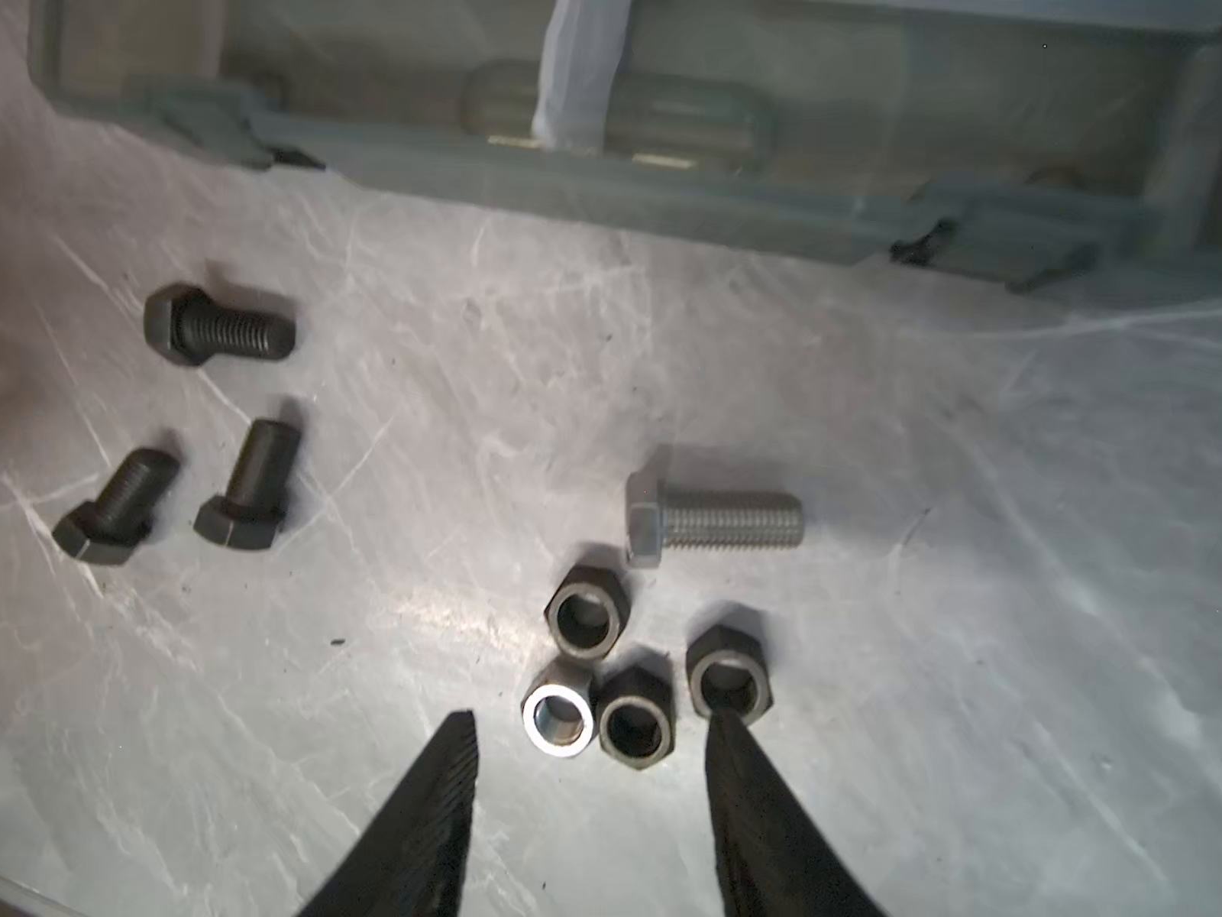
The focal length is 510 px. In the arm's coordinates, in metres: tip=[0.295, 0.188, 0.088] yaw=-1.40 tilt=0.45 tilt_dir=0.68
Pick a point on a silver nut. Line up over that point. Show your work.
Silver nut: at (558, 720)
Spot straight below the gripper: (638, 589)
Offset right in the image ~ -0.026 m
Offset up in the image ~ -0.042 m
Image right, in the arm's axes = (cos(yaw), sin(yaw)) = (cos(-1.40), sin(-1.40)) = (0.170, -0.985)
Image up, in the arm's axes = (-sin(yaw), cos(yaw)) = (0.985, 0.170)
Move = offset right * image right + offset up * image up = -0.026 * (0.170, -0.985) + (-0.042) * (0.985, 0.170) = (-0.046, 0.018) m
Target = tip + move = (0.295, 0.188) + (-0.046, 0.018) = (0.249, 0.206) m
Length of the move = sqrt((-0.046)**2 + 0.018**2) = 0.049 m
Already lined up (within 0.02 m)? 0.049 >= 0.02, so no
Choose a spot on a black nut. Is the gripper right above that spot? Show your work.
Black nut: at (589, 603)
Spot straight below the gripper: (638, 589)
Offset right in the image ~ -0.016 m
Offset up in the image ~ -0.005 m
Image right, in the arm's axes = (cos(yaw), sin(yaw)) = (cos(-1.40), sin(-1.40)) = (0.170, -0.985)
Image up, in the arm's axes = (-sin(yaw), cos(yaw)) = (0.985, 0.170)
Move = offset right * image right + offset up * image up = -0.016 * (0.170, -0.985) + (-0.005) * (0.985, 0.170) = (-0.008, 0.015) m
Target = tip + move = (0.295, 0.188) + (-0.008, 0.015) = (0.287, 0.203) m
Length of the move = sqrt((-0.008)**2 + 0.015**2) = 0.017 m
Lined up (within 0.02 m)? 0.017 < 0.02, so yes
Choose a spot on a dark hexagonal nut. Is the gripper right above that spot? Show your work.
Dark hexagonal nut: at (635, 698)
Spot straight below the gripper: (638, 589)
Offset right in the image ~ 0.000 m
Offset up in the image ~ -0.027 m
Image right, in the arm's axes = (cos(yaw), sin(yaw)) = (cos(-1.40), sin(-1.40)) = (0.170, -0.985)
Image up, in the arm's axes = (-sin(yaw), cos(yaw)) = (0.985, 0.170)
Move = offset right * image right + offset up * image up = 0.000 * (0.170, -0.985) + (-0.027) * (0.985, 0.170) = (-0.027, -0.005) m
Target = tip + move = (0.295, 0.188) + (-0.027, -0.005) = (0.268, 0.183) m
Length of the move = sqrt((-0.027)**2 + (-0.005)**2) = 0.027 m
Lined up (within 0.02 m)? 0.027 >= 0.02, so no
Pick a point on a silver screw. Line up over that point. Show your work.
Silver screw: at (670, 517)
Spot straight below the gripper: (638, 589)
Offset right in the image ~ 0.012 m
Offset up in the image ~ 0.027 m
Image right, in the arm's axes = (cos(yaw), sin(yaw)) = (cos(-1.40), sin(-1.40)) = (0.170, -0.985)
Image up, in the arm's axes = (-sin(yaw), cos(yaw)) = (0.985, 0.170)
Move = offset right * image right + offset up * image up = 0.012 * (0.170, -0.985) + 0.027 * (0.985, 0.170) = (0.029, -0.007) m
Target = tip + move = (0.295, 0.188) + (0.029, -0.007) = (0.324, 0.181) m
Length of the move = sqrt(0.029**2 + (-0.007)**2) = 0.030 m
Already lined up (within 0.02 m)? 0.030 >= 0.02, so no
